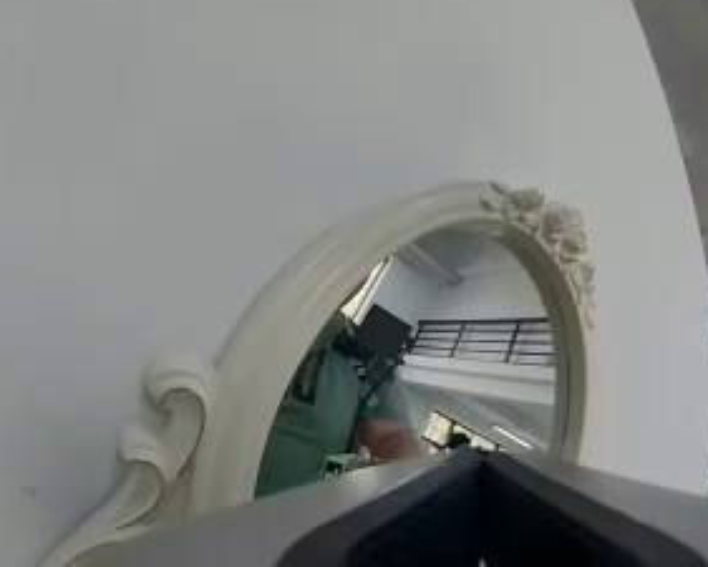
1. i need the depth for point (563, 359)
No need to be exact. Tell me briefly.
It's about 54 centimetres away.
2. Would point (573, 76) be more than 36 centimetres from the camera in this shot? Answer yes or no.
Yes.
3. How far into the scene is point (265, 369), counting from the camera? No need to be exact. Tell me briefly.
Looks like 31 centimetres.
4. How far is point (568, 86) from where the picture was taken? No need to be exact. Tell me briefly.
Close to 63 centimetres.
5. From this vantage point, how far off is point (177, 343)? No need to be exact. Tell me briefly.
I'd estimate 32 centimetres.
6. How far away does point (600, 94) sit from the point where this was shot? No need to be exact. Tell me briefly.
That's 71 centimetres.
